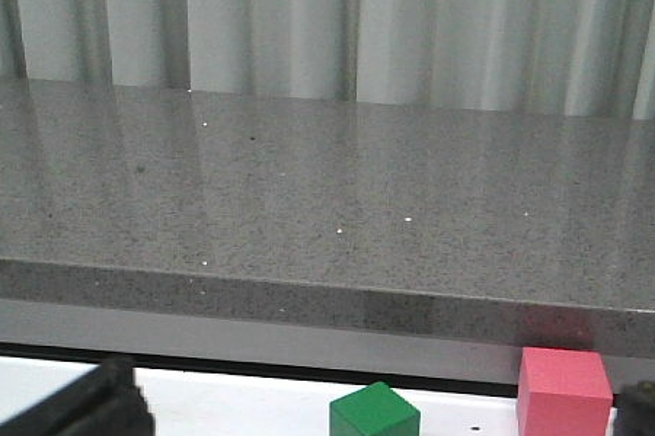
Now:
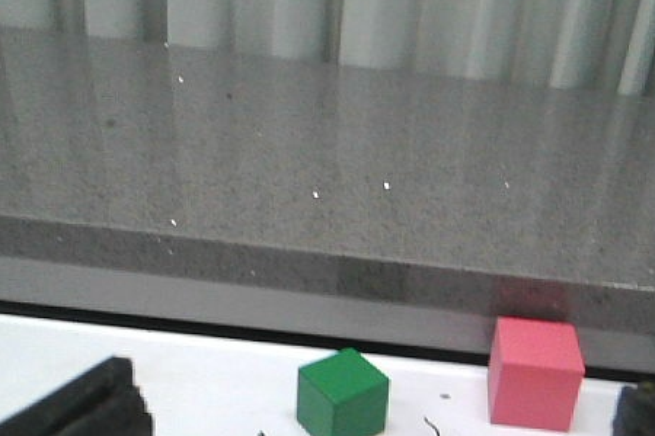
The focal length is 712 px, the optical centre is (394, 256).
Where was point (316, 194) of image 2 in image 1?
[340, 230]
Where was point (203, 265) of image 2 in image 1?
[234, 305]
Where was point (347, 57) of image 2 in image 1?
[364, 94]
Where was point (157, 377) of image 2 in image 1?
[193, 416]
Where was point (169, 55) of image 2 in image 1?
[193, 101]
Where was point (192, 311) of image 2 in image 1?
[225, 350]
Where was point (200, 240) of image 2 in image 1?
[230, 281]
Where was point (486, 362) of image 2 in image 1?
[515, 393]
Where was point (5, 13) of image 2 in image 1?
[34, 67]
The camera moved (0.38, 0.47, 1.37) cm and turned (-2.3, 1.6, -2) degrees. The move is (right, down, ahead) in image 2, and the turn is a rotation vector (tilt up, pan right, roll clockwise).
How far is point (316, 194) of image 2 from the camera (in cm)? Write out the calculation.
In image 1: (340, 230)
Lens distortion: small
With the camera's turn undone = (340, 230) rotated by (2.3, -1.6, 2) degrees = (321, 199)
Shift in x = 321 - 316 = 5 px, too small to triangulate
Depth ≈ 66.0 cm
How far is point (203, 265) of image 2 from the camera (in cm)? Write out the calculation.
In image 1: (234, 305)
Lens distortion: small
With the camera's turn undone = (234, 305) rotated by (2.3, -1.6, 2) degrees = (212, 271)
Shift in x = 212 - 203 = 9 px, too small to triangulate
Depth ≈ 57.6 cm
